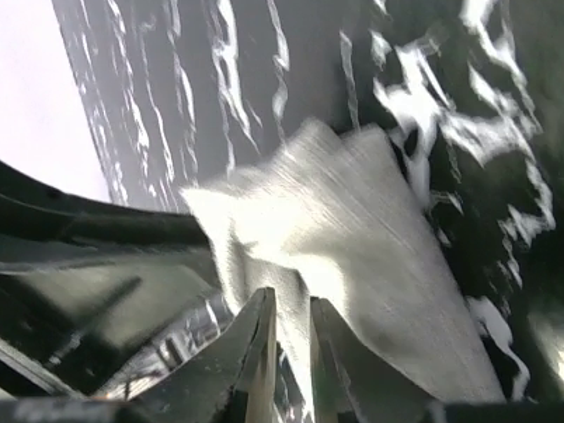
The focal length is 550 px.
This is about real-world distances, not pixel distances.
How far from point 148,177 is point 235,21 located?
10.06 inches

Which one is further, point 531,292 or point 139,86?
point 139,86

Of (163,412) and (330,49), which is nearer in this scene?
(163,412)

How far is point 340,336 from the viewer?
4.23 inches

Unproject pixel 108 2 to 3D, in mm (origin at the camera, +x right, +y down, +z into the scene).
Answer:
(-104, -126, 338)

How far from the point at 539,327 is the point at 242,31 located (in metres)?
0.132

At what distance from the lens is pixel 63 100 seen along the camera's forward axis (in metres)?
0.639

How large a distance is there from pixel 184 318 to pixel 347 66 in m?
0.115

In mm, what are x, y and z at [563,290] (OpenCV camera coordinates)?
(53, 15, 102)

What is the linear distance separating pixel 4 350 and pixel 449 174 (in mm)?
172

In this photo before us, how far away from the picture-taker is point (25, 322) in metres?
0.204

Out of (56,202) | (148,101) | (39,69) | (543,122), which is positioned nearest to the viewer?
(543,122)

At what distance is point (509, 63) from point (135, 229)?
15.2 cm

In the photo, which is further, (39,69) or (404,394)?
(39,69)

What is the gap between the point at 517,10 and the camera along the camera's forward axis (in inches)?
3.57

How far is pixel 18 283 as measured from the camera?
202mm

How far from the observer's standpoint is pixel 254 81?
19.2 cm

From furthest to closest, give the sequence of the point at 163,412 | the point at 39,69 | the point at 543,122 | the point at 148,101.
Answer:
1. the point at 39,69
2. the point at 148,101
3. the point at 543,122
4. the point at 163,412

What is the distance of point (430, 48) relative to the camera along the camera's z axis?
0.366ft

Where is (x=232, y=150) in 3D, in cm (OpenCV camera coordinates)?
(-2.1, -2.6, 23.7)

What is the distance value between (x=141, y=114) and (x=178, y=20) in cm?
13.9

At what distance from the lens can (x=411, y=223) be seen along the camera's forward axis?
12.8 cm

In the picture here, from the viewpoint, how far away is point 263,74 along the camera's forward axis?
18.4 centimetres
